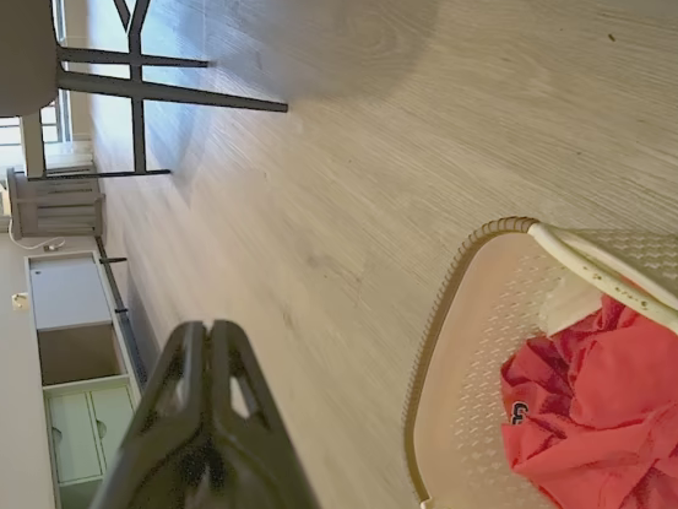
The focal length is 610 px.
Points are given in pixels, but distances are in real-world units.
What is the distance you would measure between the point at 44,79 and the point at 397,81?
563 millimetres

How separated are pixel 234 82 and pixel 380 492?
3.003 feet

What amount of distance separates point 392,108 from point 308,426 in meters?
0.65

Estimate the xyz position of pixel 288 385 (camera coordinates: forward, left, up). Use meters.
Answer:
(1.259, 0.104, -0.269)

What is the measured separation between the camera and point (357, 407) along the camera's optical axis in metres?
1.02

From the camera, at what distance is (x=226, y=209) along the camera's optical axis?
5.040 ft

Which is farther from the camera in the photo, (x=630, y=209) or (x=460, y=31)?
(x=460, y=31)

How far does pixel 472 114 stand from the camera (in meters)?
0.71

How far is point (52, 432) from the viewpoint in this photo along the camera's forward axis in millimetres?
1948

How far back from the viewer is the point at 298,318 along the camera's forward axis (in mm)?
1195

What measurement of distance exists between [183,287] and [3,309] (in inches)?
67.27

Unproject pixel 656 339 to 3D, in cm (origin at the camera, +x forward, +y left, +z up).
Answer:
(47.7, -21.6, -5.8)

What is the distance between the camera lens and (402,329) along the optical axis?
876mm

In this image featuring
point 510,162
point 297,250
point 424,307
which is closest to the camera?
point 510,162

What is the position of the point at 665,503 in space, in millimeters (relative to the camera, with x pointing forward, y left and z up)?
(467, -217, -169)

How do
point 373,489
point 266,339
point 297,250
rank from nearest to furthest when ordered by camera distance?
point 373,489 → point 297,250 → point 266,339

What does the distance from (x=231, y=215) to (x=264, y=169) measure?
10.37 inches

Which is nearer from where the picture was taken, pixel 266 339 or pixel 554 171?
pixel 554 171

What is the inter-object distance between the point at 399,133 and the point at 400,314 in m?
0.25

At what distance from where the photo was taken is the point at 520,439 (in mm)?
573

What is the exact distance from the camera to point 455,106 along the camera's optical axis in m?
0.74

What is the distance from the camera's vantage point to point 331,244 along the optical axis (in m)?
1.04

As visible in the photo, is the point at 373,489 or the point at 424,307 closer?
the point at 424,307
